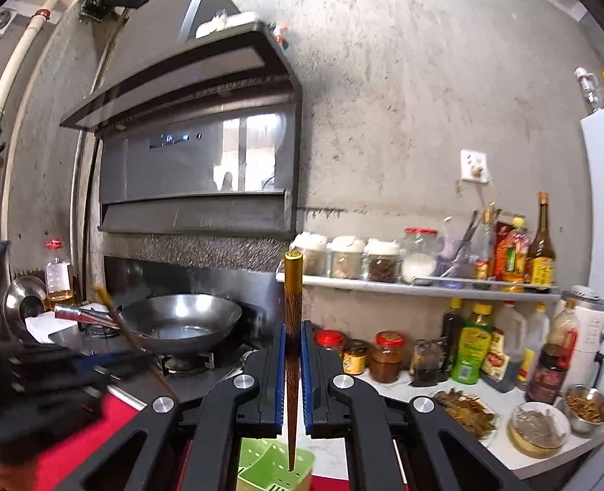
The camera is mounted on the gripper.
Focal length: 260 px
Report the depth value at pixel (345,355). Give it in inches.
26.7in.
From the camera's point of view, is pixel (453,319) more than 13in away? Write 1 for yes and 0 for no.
1
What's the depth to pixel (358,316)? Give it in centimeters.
72.2cm.
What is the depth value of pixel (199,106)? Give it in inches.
27.9in.
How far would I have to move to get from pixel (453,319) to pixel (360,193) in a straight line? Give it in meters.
0.437m.
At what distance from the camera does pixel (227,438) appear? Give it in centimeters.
4.7cm.
